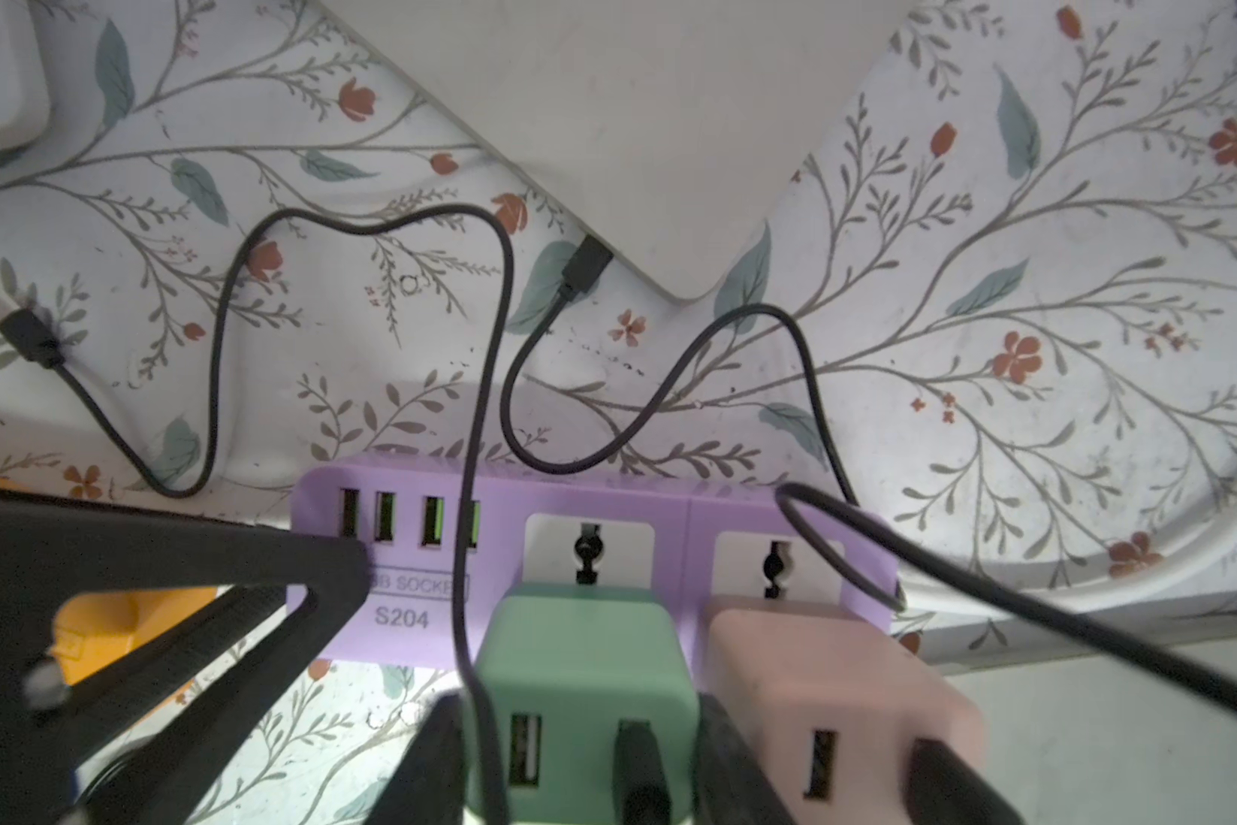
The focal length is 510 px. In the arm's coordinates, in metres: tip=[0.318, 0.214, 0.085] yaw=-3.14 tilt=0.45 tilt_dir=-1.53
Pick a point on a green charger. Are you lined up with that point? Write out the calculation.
Green charger: at (580, 664)
Where the gripper would land: (580, 729)
Error right in the image ≈ 0.000 m
Error up in the image ≈ 0.013 m
Image right, in the arm's axes = (cos(yaw), sin(yaw)) = (cos(-3.14), sin(-3.14)) = (-1.000, -0.002)
Image up, in the arm's axes = (-sin(yaw), cos(yaw)) = (0.002, -1.000)
Move = error right · image right + error up · image up = 0.000 · (-1.000, -0.002) + 0.013 · (0.002, -1.000) = (0.000, -0.013) m
New position = tip + move = (0.318, 0.214) + (0.000, -0.013) = (0.318, 0.201) m
Length of the move = √(0.000² + (-0.013)²) = 0.013 m
Lined up (within 0.02 m)? 0.013 < 0.02, so yes
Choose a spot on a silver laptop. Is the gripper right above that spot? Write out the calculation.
Silver laptop: at (628, 117)
Where the gripper would land: (580, 729)
Error right in the image ≈ 0.011 m
Error up in the image ≈ 0.138 m
Image right, in the arm's axes = (cos(yaw), sin(yaw)) = (cos(-3.14), sin(-3.14)) = (-1.000, -0.002)
Image up, in the arm's axes = (-sin(yaw), cos(yaw)) = (0.002, -1.000)
Move = error right · image right + error up · image up = 0.011 · (-1.000, -0.002) + 0.138 · (0.002, -1.000) = (-0.011, -0.138) m
New position = tip + move = (0.318, 0.214) + (-0.011, -0.138) = (0.307, 0.076) m
Length of the move = √((-0.011)² + (-0.138)²) = 0.138 m
Lined up (within 0.02 m)? 0.138 ≥ 0.02, so no
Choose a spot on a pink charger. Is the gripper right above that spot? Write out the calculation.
Pink charger: at (831, 702)
Where the gripper would land: (580, 729)
Error right in the image ≈ 0.046 m
Error up in the image ≈ 0.006 m
Image right, in the arm's axes = (cos(yaw), sin(yaw)) = (cos(-3.14), sin(-3.14)) = (-1.000, -0.002)
Image up, in the arm's axes = (-sin(yaw), cos(yaw)) = (0.002, -1.000)
Move = error right · image right + error up · image up = 0.046 · (-1.000, -0.002) + 0.006 · (0.002, -1.000) = (-0.046, -0.006) m
New position = tip + move = (0.318, 0.214) + (-0.046, -0.006) = (0.272, 0.208) m
Length of the move = √((-0.046)² + (-0.006)²) = 0.046 m
Lined up (within 0.02 m)? 0.046 ≥ 0.02, so no
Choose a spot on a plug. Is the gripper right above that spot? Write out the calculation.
Plug: at (585, 270)
Where the gripper would land: (580, 729)
Error right in the image ≈ -0.001 m
Error up in the image ≈ 0.098 m
Image right, in the arm's axes = (cos(yaw), sin(yaw)) = (cos(-3.14), sin(-3.14)) = (-1.000, -0.002)
Image up, in the arm's axes = (-sin(yaw), cos(yaw)) = (0.002, -1.000)
Move = error right · image right + error up · image up = -0.001 · (-1.000, -0.002) + 0.098 · (0.002, -1.000) = (0.001, -0.098) m
New position = tip + move = (0.318, 0.214) + (0.001, -0.098) = (0.319, 0.116) m
Length of the move = √(0.001² + (-0.098)²) = 0.098 m
Lined up (within 0.02 m)? 0.098 ≥ 0.02, so no
